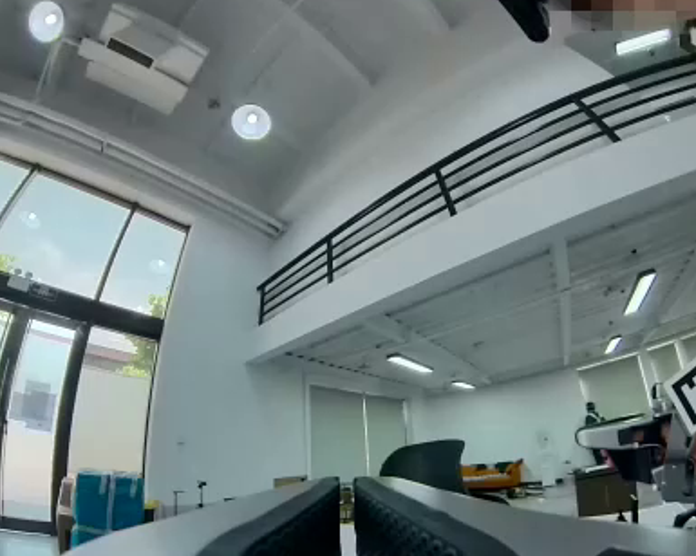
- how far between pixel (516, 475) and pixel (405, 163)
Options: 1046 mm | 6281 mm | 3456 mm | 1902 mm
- 6281 mm
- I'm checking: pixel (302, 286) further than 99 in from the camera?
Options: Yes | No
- Yes
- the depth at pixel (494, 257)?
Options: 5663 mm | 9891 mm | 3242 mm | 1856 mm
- 1856 mm
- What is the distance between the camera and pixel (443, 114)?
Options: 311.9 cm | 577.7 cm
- 311.9 cm
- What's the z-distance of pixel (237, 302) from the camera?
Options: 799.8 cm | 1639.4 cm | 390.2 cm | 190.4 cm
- 390.2 cm
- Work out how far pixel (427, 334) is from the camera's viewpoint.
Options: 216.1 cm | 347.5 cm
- 347.5 cm
